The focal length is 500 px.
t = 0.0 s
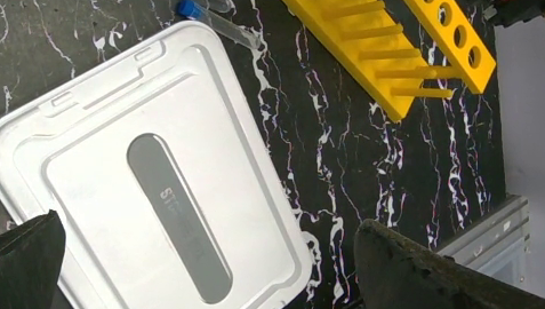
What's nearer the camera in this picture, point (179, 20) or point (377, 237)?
point (377, 237)

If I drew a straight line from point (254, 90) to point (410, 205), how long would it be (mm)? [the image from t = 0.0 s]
278

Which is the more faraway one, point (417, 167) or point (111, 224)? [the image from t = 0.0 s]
point (417, 167)

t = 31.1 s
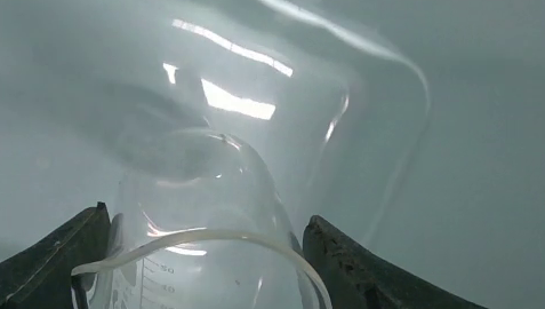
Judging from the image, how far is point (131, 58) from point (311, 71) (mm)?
75

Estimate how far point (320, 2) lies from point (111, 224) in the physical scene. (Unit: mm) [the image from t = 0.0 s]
285

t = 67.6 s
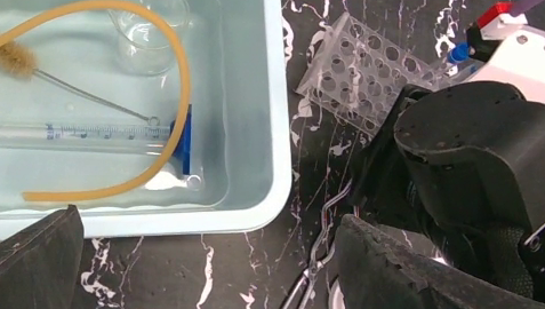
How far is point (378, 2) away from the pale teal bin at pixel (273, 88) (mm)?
248

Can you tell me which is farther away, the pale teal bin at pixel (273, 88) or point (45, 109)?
point (45, 109)

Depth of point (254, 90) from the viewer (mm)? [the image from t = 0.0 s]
464

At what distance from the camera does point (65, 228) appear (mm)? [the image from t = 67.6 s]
129

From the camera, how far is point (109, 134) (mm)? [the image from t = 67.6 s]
403

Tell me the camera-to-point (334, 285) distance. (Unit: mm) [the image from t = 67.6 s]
440

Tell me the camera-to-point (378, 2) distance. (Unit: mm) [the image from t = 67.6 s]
497

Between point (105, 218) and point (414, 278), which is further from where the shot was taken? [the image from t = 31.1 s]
point (105, 218)

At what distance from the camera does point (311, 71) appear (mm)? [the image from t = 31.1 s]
212

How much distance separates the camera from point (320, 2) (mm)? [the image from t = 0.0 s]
484

